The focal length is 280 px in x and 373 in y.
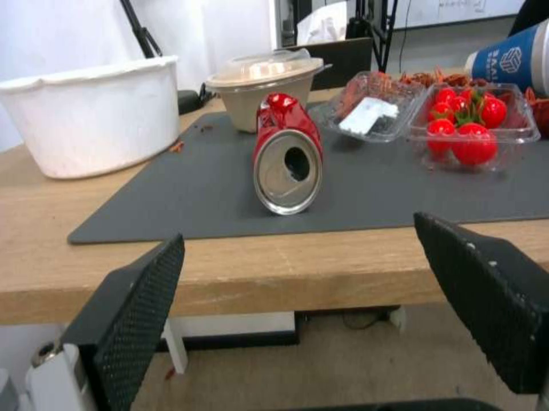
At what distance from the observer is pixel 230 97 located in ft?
1.280

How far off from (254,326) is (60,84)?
928 mm

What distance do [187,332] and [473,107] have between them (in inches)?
42.83

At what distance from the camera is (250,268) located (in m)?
0.183

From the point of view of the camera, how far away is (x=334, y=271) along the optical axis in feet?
0.566

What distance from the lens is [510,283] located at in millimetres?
72

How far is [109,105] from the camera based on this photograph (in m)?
0.323

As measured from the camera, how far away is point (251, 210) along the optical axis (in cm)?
24.0

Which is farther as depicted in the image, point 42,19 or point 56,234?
point 42,19

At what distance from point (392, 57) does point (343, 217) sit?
2.747 m

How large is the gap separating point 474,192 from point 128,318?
0.256 metres

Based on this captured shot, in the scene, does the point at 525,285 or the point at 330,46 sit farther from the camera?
the point at 330,46

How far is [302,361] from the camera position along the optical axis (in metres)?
1.040

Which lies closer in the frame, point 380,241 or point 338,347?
point 380,241

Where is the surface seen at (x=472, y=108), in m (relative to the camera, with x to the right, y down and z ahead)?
(0.222, -0.082, 0.309)

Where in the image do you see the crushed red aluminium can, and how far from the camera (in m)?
(287,153), 0.222 m

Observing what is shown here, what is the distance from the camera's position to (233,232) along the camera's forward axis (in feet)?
0.712

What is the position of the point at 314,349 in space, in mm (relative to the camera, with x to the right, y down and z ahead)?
(155, 411, 1073)
